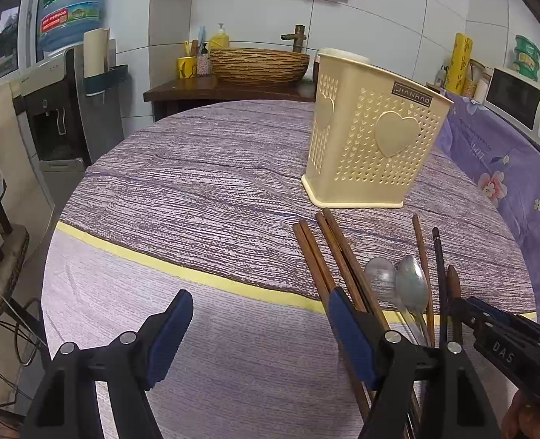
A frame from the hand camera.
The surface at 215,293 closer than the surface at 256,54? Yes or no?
Yes
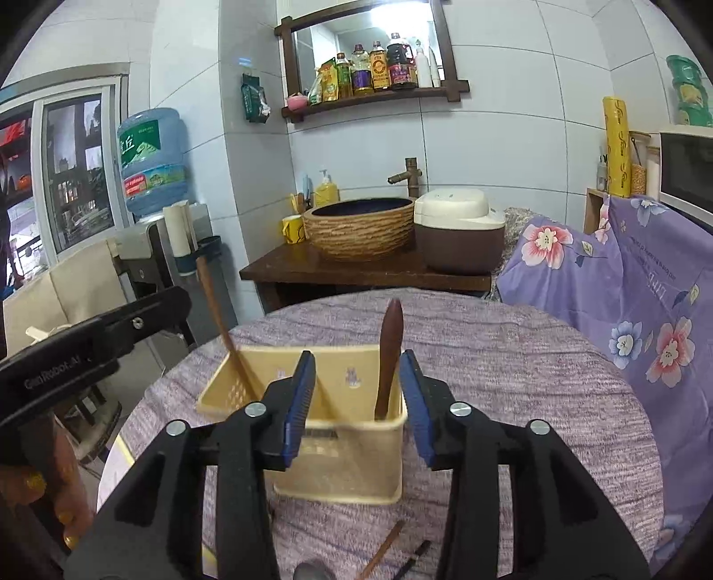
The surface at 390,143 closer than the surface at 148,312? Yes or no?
No
